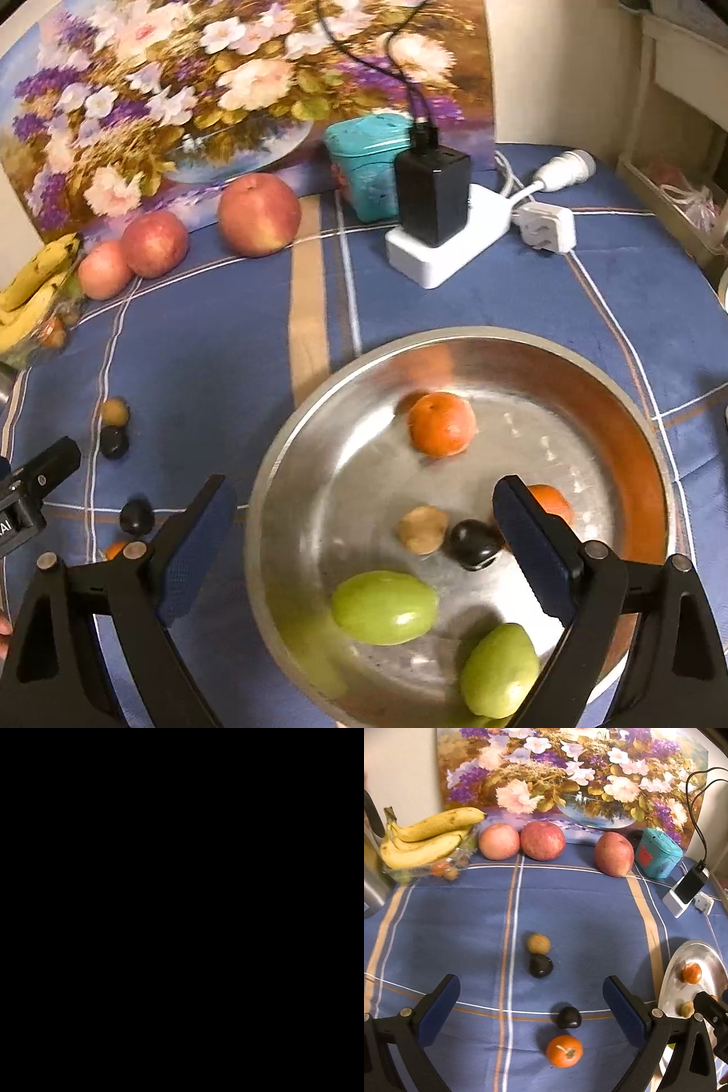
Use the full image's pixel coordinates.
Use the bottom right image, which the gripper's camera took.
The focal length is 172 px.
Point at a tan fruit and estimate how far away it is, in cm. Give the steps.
Pixel: (539, 943)
Opposite edges: (526, 943), (550, 944)
Size in pixels = √((550 - 526)² + (944 - 943)²) = 24 px
Actual size ≈ 2.8 cm
Distance from the camera = focal length × actual size / size in pixels = 172 × 2.8 / 24 = 20.1 cm
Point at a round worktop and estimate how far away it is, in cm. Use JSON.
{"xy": [460, 924], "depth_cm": 22.5}
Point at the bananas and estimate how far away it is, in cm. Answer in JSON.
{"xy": [429, 840], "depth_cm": 24.0}
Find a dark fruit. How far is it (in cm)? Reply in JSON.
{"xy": [569, 1017], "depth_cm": 15.4}
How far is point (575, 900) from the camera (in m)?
0.244
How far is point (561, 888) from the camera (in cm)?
25.5
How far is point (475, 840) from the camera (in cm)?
27.3
